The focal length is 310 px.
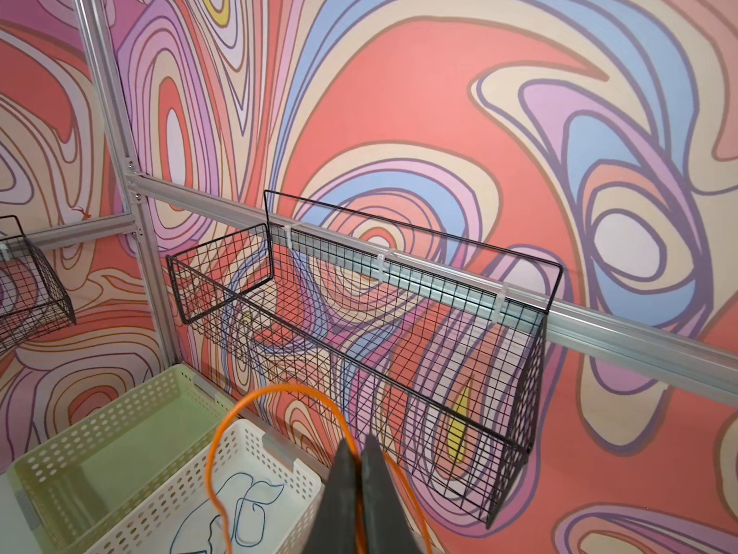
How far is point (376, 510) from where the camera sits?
0.066 metres

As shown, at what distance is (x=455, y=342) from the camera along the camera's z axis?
409 millimetres

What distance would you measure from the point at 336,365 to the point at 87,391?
24.37 inches

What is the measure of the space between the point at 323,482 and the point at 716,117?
1.978 ft

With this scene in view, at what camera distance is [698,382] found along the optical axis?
25.6cm

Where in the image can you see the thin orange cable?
(210, 460)

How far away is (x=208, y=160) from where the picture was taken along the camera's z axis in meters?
0.536

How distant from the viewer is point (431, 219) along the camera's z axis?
375mm

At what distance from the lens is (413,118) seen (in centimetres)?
34.9

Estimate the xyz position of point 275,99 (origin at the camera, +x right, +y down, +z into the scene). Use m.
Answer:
(-0.134, -0.234, 0.431)

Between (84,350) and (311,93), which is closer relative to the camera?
(311,93)

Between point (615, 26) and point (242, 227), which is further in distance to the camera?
point (242, 227)

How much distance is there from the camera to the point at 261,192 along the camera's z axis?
19.74 inches

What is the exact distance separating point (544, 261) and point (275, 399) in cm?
57.6

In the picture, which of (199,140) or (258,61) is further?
(199,140)

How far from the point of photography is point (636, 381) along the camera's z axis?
12.51 inches

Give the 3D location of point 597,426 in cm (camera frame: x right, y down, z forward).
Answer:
(24.6, 15.2, 35.0)

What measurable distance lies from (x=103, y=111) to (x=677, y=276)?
89.1 centimetres
